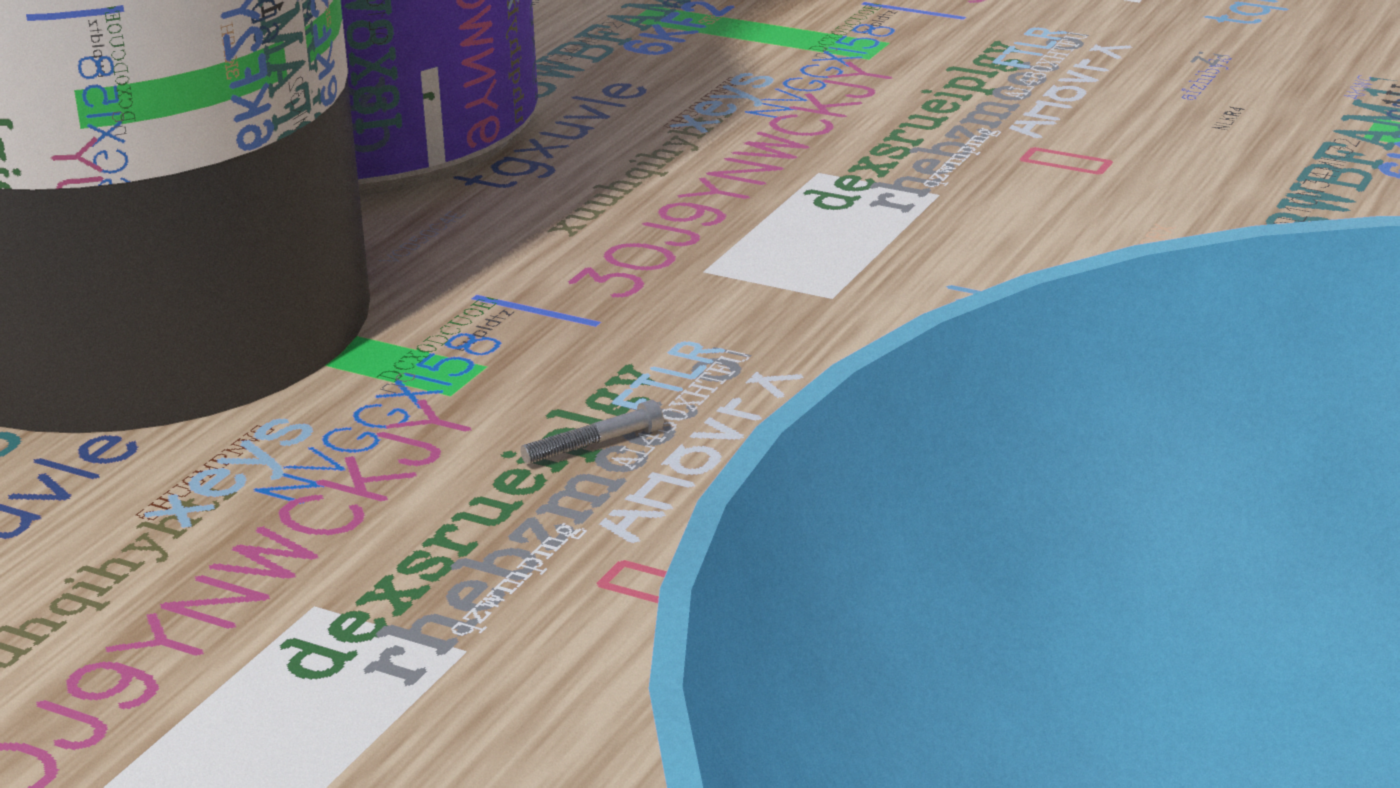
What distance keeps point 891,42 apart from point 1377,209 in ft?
0.39

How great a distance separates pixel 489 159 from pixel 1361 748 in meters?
0.22

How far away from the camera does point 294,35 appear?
13.74 inches

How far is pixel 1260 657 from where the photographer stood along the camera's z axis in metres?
0.28

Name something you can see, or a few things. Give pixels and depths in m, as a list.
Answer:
- bolt (596,432): 0.347 m

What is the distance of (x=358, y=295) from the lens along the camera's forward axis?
1.255 feet

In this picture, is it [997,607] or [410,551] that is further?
[410,551]

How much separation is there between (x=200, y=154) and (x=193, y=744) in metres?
0.09

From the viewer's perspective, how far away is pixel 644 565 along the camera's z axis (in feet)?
1.05

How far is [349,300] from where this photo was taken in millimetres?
378

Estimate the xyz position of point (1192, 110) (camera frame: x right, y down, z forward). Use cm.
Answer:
(9.5, -5.5, 45.7)

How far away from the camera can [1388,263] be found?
0.957 feet

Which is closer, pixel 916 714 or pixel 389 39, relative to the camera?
pixel 916 714

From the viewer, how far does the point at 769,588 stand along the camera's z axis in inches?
9.54

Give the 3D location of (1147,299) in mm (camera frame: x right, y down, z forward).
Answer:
(54, -11, 286)

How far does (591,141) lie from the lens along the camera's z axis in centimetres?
45.1

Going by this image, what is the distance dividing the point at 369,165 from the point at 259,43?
83 millimetres

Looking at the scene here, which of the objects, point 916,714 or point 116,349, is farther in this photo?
point 116,349
